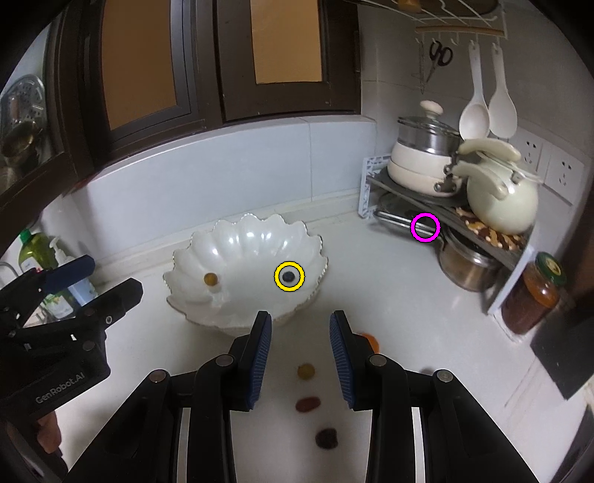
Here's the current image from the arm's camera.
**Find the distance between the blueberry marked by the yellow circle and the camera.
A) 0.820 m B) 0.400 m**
B)

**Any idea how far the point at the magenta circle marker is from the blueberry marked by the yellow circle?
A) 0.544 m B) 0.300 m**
B)

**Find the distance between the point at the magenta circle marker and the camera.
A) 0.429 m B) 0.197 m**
A)

